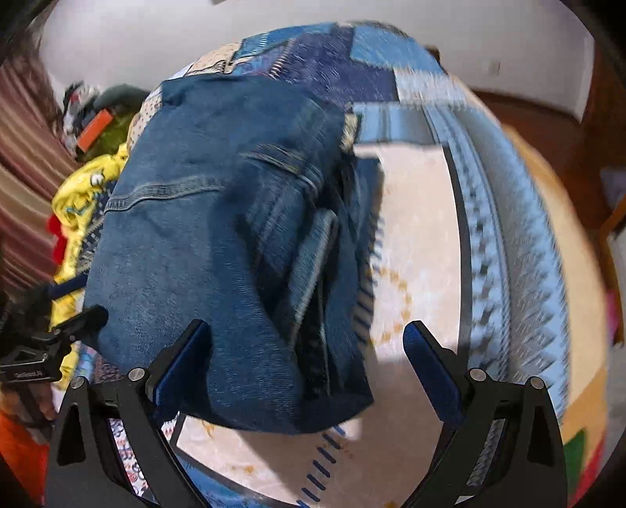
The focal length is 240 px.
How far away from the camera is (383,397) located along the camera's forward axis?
0.113m

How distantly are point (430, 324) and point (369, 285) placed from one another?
0.047 meters

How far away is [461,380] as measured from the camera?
60 mm

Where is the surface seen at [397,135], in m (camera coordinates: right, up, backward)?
(0.096, 0.127, -0.214)

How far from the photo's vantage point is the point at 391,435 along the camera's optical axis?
0.327 ft

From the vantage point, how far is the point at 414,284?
13.8cm

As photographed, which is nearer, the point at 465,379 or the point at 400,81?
the point at 465,379

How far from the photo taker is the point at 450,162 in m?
0.169

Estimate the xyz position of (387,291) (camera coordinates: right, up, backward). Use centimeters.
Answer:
(5.1, -2.0, -14.4)

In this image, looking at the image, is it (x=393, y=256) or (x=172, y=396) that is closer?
(x=172, y=396)

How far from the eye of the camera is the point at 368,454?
0.320ft

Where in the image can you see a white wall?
(261, 14)

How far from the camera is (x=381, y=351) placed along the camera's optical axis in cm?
12.8

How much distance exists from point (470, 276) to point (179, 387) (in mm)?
160

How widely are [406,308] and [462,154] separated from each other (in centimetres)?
15.1

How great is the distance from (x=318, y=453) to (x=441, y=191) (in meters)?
0.196

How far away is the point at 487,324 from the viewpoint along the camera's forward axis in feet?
0.345
